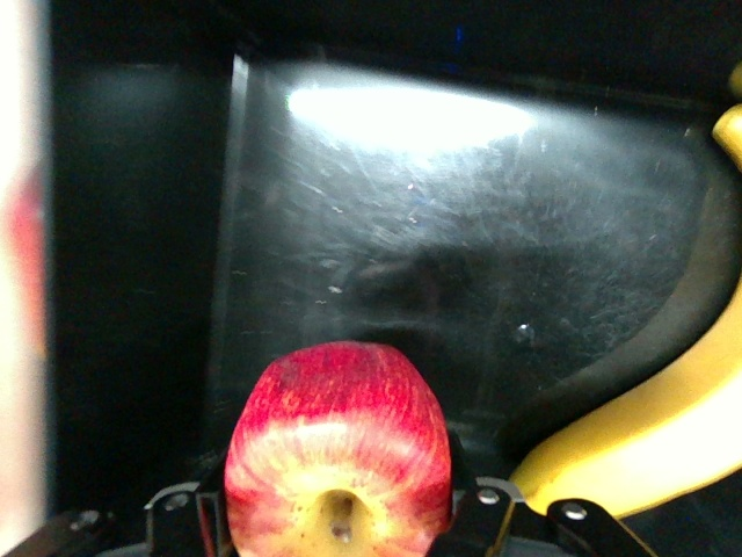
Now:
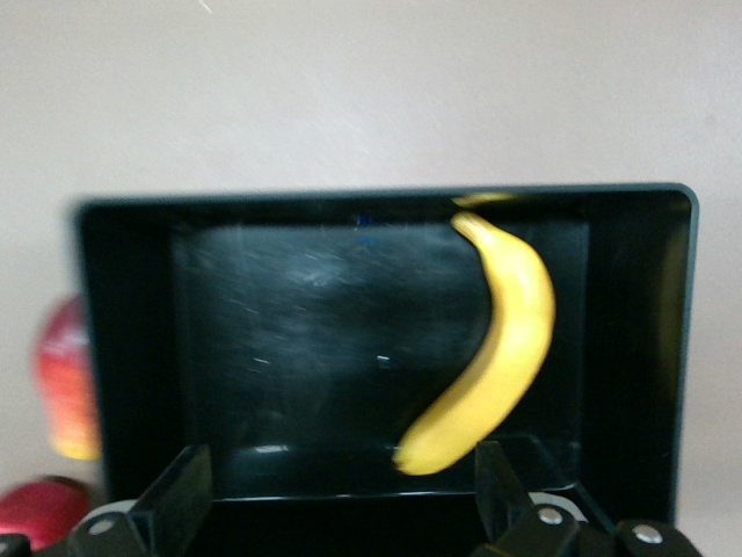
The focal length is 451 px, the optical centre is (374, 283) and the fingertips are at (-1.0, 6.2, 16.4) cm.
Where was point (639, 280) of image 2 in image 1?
out of view
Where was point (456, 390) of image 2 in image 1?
[652, 404]
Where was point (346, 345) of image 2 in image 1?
[473, 295]
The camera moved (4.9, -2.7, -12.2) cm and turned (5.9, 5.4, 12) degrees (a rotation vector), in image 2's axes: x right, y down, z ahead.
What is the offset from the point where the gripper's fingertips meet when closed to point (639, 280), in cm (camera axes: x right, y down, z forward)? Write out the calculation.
Match in image 1: out of view, so can't triangulate
Estimated depth ≈ 27.7 cm
Right of the camera = (x - centre x) × depth / focal length = (639 - 374) × 27.7 / 451 = 16.3 cm
Down from the camera = (y - centre y) × depth / focal length = (280 - 283) × 27.7 / 451 = -0.2 cm
Offset = (right, down, depth) - fingertips = (16.3, -0.2, 27.7) - (-1.0, 6.2, 16.4) = (17.3, -6.4, 11.3) cm
Is that point where the fingertips would close? no
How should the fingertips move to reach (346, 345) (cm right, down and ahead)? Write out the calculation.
Match in image 1: (473, 295)
Lens distortion: small
Corrected for the turn = (473, 295) rotated by (-5.9, -5.4, -12) degrees = (435, 325)
Disparity in x = 435 - 346 = 89 px
Pixels from centre = 435 - 374 = 61 px
Depth = (focal length × move right - pixels from centre × move ahead) / disparity = (451 × 4.9 - 61 × (-12.2)) / 89 = (2209.9 - (-744.2)) / 89 = 2954.1 / 89 = 33.2 cm
Right of the camera = (x - centre x) × depth / focal length = (346 - 374) × 33.2 / 451 = -2.1 cm
Down from the camera = (y - centre y) × depth / focal length = (345 - 283) × 33.2 / 451 = 4.6 cm
Offset = (right, down, depth) - fingertips = (-2.1, 4.6, 33.2) - (-1.0, 6.2, 16.4) = (-1.1, -1.6, 16.8) cm
Is that point where the fingertips would close? no
